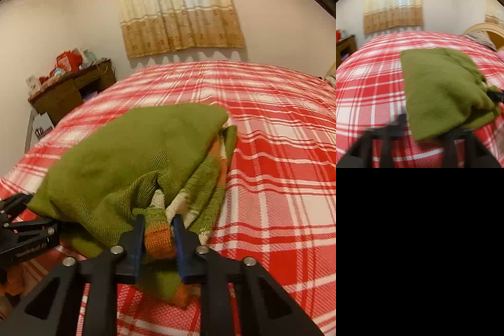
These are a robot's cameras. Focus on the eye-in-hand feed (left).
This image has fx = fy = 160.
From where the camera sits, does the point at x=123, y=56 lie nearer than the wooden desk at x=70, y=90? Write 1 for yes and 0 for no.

0

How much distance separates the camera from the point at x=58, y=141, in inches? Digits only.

13.3

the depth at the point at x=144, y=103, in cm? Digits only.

39.4

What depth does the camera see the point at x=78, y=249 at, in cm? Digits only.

12.5

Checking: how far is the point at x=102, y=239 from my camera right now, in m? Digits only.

0.106

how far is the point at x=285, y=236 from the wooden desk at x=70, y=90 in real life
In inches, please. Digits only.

73.8

